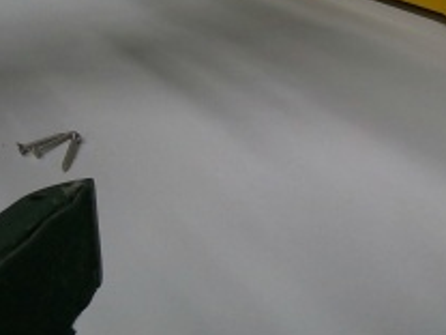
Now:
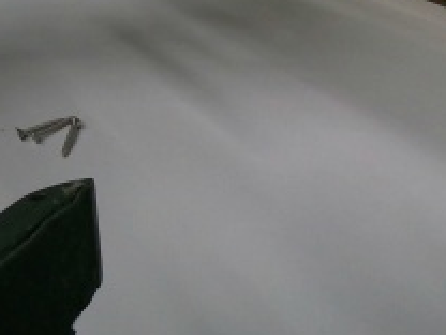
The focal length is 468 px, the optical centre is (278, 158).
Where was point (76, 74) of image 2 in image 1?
[77, 89]
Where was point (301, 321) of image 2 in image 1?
[302, 331]
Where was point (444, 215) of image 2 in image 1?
[442, 226]
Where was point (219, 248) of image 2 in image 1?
[221, 260]
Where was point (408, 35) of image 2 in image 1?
[403, 50]
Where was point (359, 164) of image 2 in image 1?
[357, 176]
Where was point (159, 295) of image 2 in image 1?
[162, 307]
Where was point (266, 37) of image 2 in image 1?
[265, 52]
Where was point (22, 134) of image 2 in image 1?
[23, 149]
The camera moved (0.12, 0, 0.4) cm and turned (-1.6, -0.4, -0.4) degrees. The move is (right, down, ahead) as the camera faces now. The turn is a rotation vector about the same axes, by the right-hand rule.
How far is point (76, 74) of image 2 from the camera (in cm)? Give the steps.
Same point in image 1: (77, 89)
Lens distortion: small
Corrected for the turn = (77, 89) rotated by (1.6, 0.4, 0.4) degrees = (80, 74)
Parallax in x = 80 − 76 = 4 px, too small to triangulate
Depth ≈ 29.0 cm
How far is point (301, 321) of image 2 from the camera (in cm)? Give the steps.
Same point in image 1: (302, 331)
Lens distortion: small
Corrected for the turn = (302, 331) rotated by (1.6, 0.4, 0.4) degrees = (304, 317)
Parallax in y = 317 − 321 = -4 px, too small to triangulate
Depth ≈ 16.2 cm
